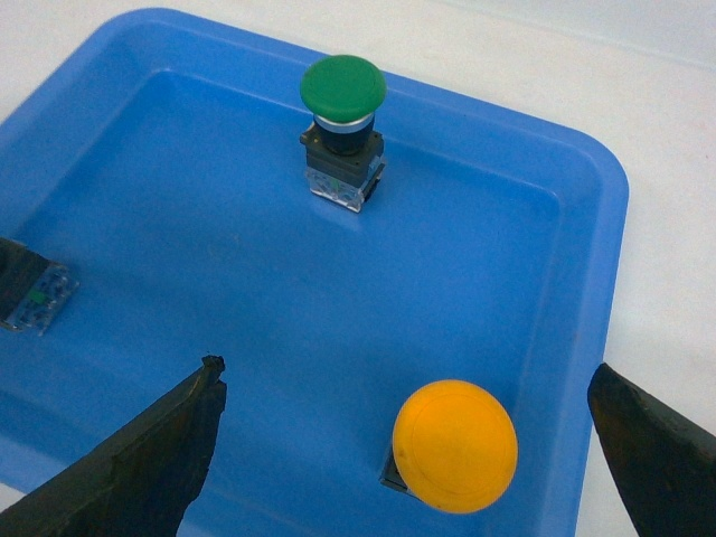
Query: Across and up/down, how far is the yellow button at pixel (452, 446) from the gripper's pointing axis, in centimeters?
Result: right: 1.8 centimeters and down: 4.6 centimeters
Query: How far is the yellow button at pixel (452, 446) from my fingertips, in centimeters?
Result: roughly 5.3 centimeters
